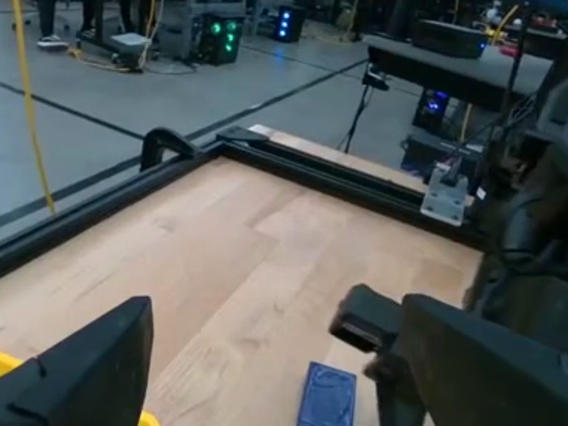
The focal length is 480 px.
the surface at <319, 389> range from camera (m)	0.3
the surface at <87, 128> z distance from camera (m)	2.7
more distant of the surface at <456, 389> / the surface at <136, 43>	surface at <136, 43>
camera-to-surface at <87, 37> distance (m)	4.1
